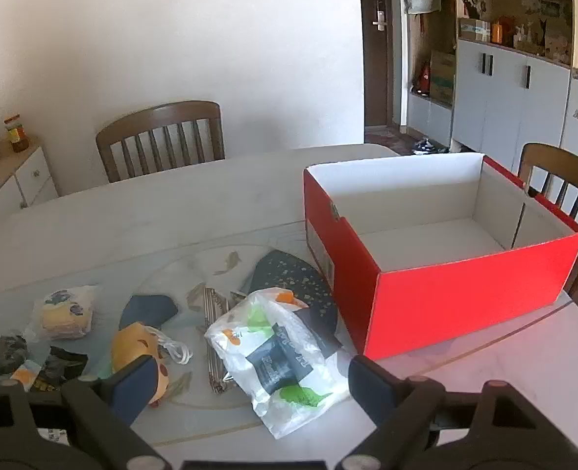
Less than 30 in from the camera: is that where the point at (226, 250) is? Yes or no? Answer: yes
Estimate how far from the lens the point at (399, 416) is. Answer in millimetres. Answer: 71 mm
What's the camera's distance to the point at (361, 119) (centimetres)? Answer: 152 cm
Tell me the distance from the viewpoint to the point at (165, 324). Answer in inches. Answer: 15 in
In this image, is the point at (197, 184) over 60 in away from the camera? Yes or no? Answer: no
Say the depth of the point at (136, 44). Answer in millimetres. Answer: 1098 mm
